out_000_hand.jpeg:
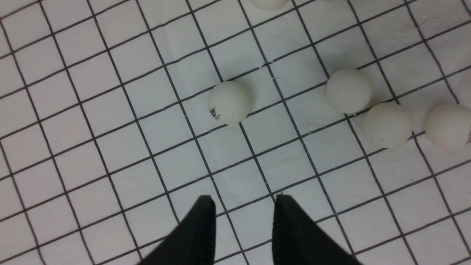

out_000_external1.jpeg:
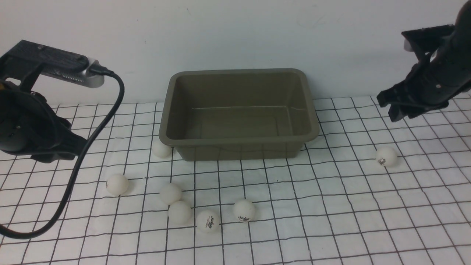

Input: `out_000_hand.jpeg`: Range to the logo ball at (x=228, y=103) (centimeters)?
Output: 28.8 centimeters
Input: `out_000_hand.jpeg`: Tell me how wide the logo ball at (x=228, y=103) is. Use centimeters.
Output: 4.1 centimeters
